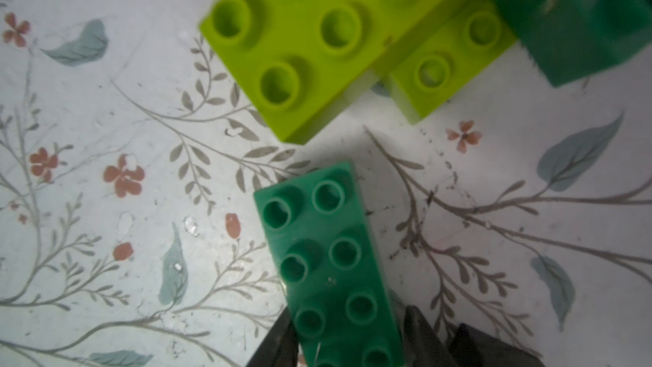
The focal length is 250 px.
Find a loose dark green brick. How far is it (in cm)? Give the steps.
Location: (324, 254)
Opposite edges: (285, 292), (377, 264)
Span in the image = sqrt((377 - 285)^2 + (292 - 264)^2) = 96 px
Real span: about 3.0 cm
Distance = focal length * real span / span in the image = 250 * 3.0 / 96 = 7.8 cm
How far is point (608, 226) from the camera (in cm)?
9.0
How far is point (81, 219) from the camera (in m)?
0.105
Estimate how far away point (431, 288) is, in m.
0.096
